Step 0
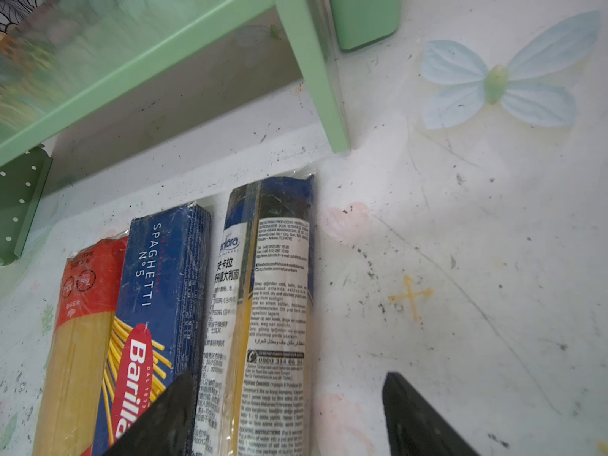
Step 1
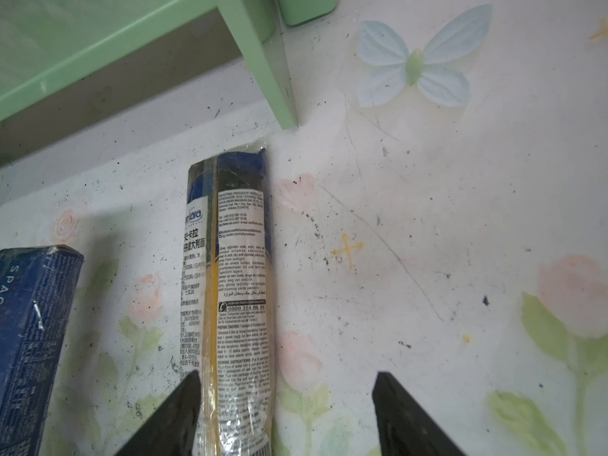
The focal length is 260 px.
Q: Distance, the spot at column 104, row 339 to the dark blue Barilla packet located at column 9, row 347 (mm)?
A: Roughly 71 mm.
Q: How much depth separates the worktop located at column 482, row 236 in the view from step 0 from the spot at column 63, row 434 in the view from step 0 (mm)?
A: Roughly 24 mm.
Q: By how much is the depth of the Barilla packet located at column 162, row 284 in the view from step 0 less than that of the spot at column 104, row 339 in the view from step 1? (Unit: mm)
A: 41 mm.
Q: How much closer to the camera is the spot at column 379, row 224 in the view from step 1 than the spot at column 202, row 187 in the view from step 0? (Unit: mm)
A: 60 mm.
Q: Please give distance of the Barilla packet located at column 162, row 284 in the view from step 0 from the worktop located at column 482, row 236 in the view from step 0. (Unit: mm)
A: Roughly 227 mm.
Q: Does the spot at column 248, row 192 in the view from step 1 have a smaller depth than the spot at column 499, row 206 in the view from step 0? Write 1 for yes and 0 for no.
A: 0
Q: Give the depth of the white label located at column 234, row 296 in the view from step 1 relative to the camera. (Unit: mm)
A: Roughly 181 mm.
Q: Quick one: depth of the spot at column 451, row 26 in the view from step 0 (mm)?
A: Roughly 218 mm.
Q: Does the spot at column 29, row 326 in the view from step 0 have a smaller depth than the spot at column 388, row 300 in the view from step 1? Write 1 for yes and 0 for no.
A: 0
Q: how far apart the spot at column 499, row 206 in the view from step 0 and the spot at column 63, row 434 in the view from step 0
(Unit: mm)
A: Roughly 352 mm.
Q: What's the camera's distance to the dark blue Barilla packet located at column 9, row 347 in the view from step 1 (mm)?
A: Roughly 172 mm.
